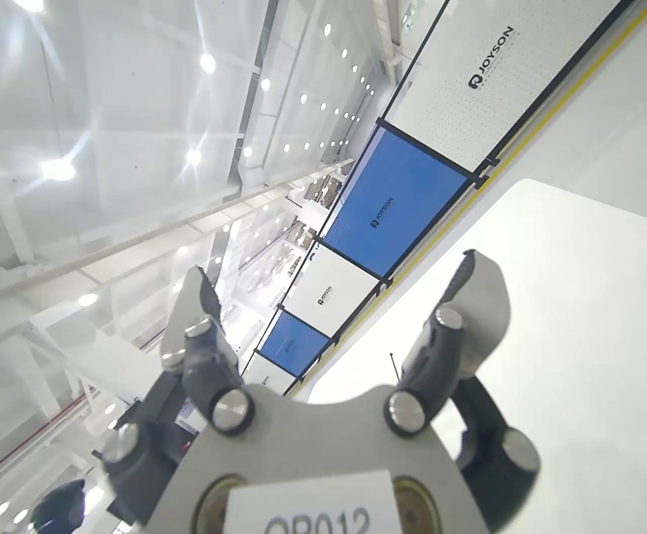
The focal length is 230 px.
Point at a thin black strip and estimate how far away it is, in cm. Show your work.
Position in the image: (382, 123)
Edge pixels: (377, 120), (476, 179)
Apparent size = √((476 - 377)² + (179 - 120)²) = 115 px
Real size ≈ 103.6 cm
Depth = focal length × real size / apparent size = 230 × 103.6 / 115 = 207.2 cm
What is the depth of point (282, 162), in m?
9.703
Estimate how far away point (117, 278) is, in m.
5.421
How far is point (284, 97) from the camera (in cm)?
761.3
